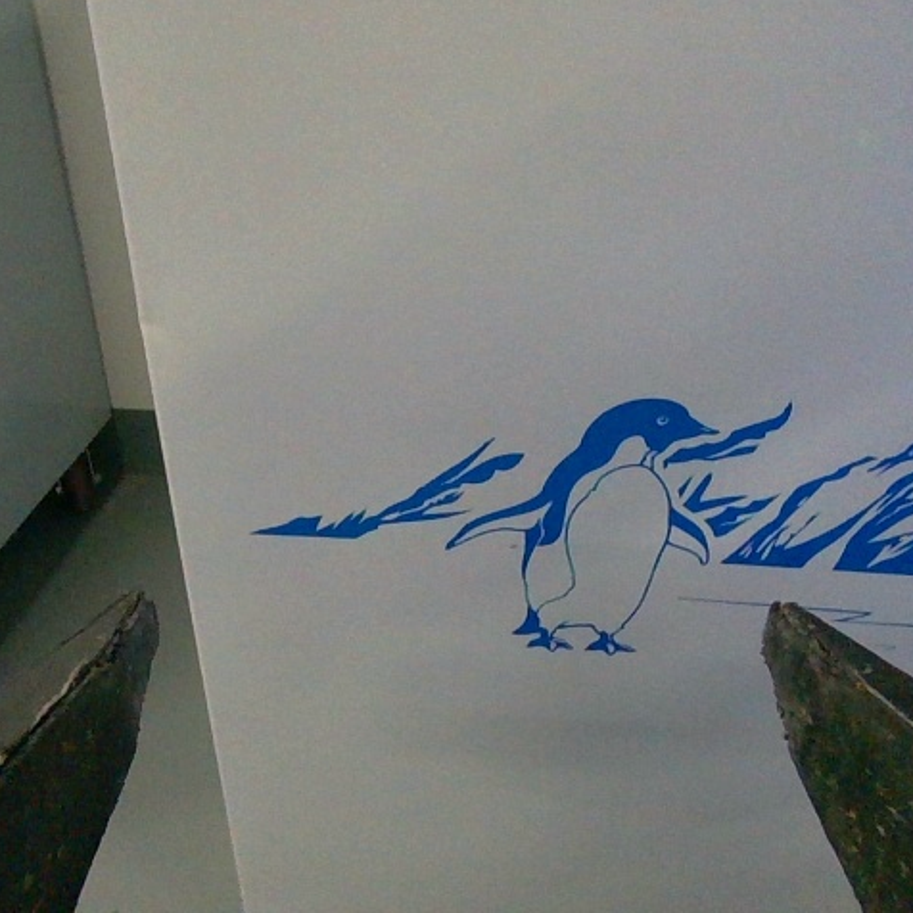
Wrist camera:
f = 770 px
Prompt: Turning the photo 90 degrees so its left edge becomes the bottom, would the blue penguin located at <605, 532> be above or below the gripper?
[A] above
[B] below
Response: A

Prompt: If you guide a person facing the camera toward the blue penguin located at <605, 532> by clock directions, with 12 straight ahead, is it closer to 9 o'clock or 3 o'clock?
[A] 9 o'clock
[B] 3 o'clock
Response: A

